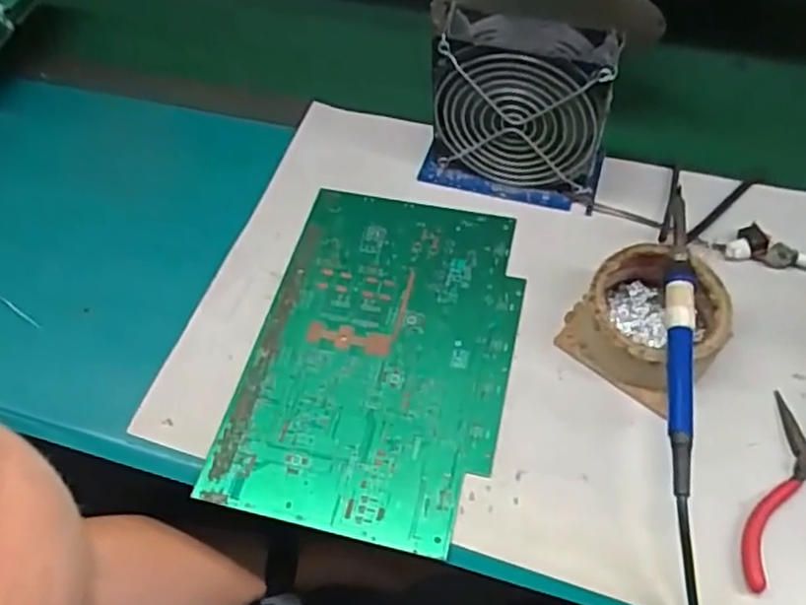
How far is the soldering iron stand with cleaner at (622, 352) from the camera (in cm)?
43.9
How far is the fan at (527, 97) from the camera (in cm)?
49.4
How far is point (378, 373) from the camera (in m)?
0.46
